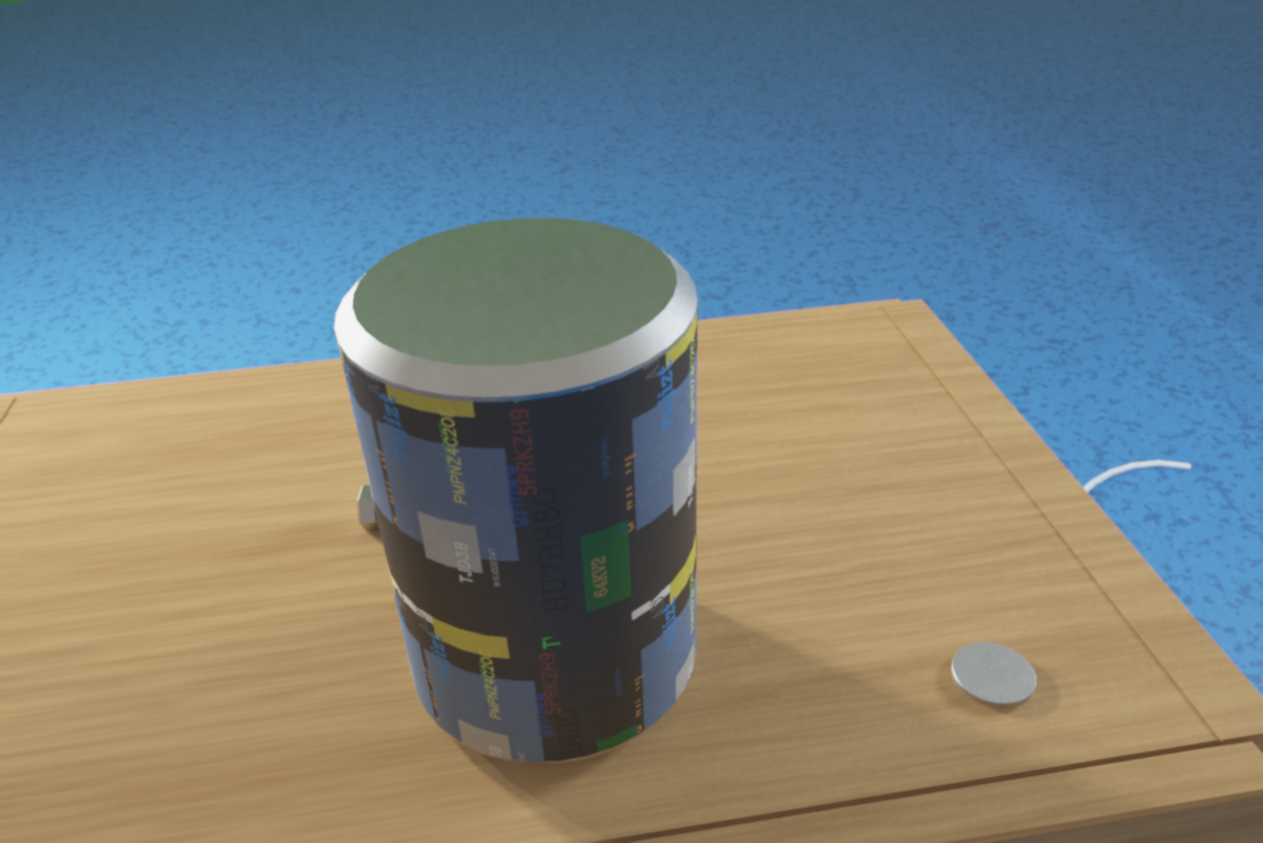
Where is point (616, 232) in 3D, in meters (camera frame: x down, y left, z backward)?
(-0.042, 0.003, -0.228)

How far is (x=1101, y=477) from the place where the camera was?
0.751 meters

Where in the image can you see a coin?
[994,675]

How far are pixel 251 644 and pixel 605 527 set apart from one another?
0.130 m

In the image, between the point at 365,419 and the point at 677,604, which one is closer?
the point at 365,419

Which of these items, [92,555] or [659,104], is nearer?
[92,555]

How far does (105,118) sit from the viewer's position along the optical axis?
1564mm

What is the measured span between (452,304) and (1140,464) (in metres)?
0.700

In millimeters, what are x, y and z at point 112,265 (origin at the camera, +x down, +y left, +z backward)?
(-172, 571, -1124)

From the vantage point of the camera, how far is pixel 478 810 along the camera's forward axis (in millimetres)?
233

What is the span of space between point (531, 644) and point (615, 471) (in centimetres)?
4.6

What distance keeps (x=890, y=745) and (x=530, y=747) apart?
0.086 m

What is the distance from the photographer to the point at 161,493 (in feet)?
1.101

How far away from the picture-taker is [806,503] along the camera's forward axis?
32.0 cm

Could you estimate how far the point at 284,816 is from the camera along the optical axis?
23.3cm

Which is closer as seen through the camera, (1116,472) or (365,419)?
(365,419)

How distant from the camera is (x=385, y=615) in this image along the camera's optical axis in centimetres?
28.5

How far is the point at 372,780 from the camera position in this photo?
9.47 inches
